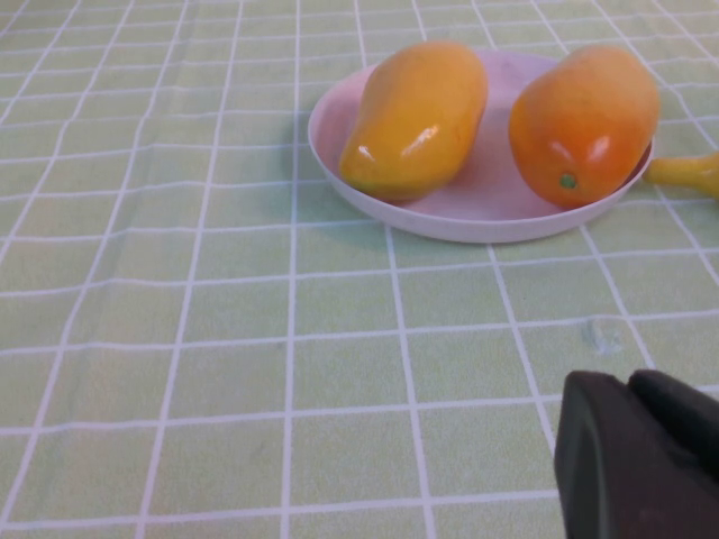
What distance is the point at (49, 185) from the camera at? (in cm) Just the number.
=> 39.0
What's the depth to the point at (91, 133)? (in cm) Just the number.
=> 43.3
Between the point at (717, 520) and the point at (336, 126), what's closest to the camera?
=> point at (717, 520)
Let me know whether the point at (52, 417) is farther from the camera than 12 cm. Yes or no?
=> yes
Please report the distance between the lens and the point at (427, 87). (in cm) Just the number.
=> 34.2
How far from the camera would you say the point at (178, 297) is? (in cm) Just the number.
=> 31.6
